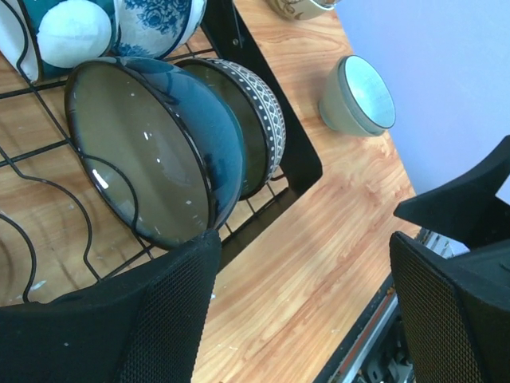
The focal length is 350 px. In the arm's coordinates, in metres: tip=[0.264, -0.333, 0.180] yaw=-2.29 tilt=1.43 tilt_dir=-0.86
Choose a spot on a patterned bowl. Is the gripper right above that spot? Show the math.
Patterned bowl: pixel (151, 19)
Where the gripper would land: (141, 292)
Gap right in the image ≈ -0.072 m, after correcting for the viewing angle (in raw pixels, the point is right of the landing spot)
Gap up in the image ≈ 0.139 m
Image right, in the arm's axes = (cos(yaw), sin(yaw)) = (cos(-2.29), sin(-2.29)) = (-0.659, -0.752)
Image up, in the arm's axes = (-sin(yaw), cos(yaw)) = (0.752, -0.659)
Move = gap right · image right + gap up · image up = -0.072 · (-0.659, -0.752) + 0.139 · (0.752, -0.659) = (0.152, -0.037) m
New position = tip + move = (0.264, -0.333) + (0.152, -0.037) = (0.416, -0.370) m
Length of the move = √(0.152² + (-0.037)²) = 0.156 m
Lined up (within 0.02 m)? 0.156 ≥ 0.02, so no
